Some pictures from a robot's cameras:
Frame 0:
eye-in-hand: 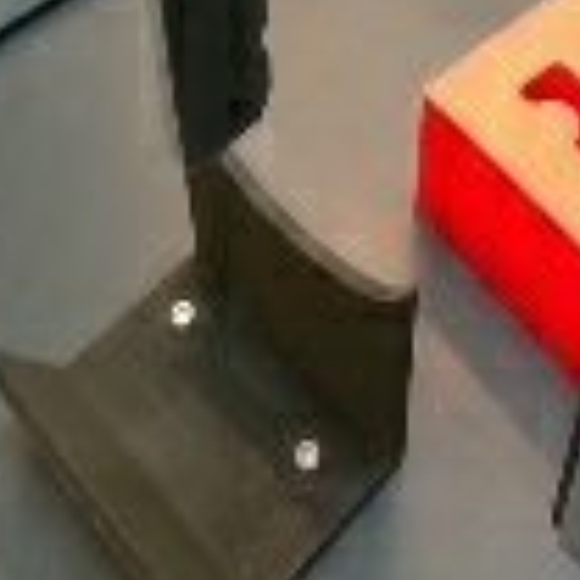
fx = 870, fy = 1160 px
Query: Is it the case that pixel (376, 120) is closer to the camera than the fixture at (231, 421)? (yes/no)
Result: no
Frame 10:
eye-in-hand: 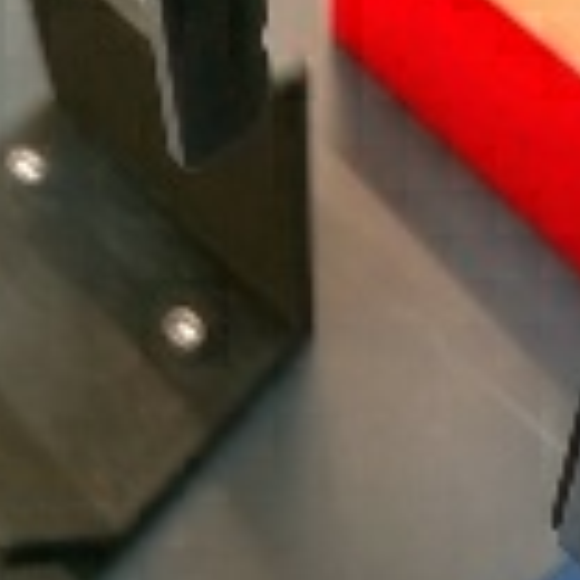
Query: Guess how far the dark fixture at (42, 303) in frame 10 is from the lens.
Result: Around 27.1 cm.
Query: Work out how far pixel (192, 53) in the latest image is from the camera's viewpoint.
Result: 17.3 cm from the camera.
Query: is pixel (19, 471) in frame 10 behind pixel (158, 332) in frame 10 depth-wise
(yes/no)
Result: no
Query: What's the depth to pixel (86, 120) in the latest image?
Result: I'd estimate 30.4 cm.
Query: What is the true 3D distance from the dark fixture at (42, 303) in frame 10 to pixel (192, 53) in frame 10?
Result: 11.9 cm
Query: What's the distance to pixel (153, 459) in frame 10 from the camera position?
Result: Around 24.0 cm.
